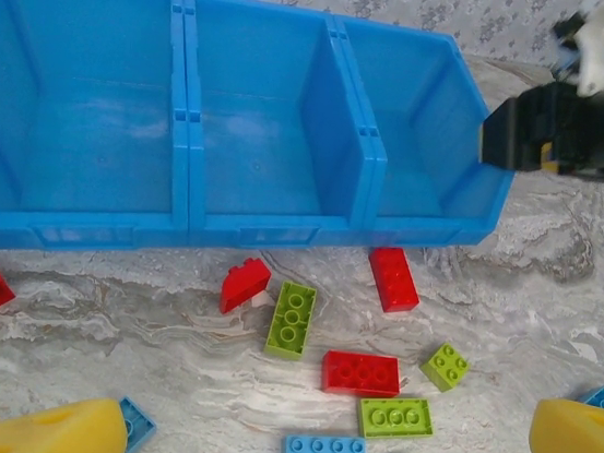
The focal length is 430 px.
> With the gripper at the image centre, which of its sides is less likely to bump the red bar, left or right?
Left
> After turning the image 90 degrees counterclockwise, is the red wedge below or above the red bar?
Below
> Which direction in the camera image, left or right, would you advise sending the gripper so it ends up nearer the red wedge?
Left
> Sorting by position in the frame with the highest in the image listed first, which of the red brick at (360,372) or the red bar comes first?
The red bar
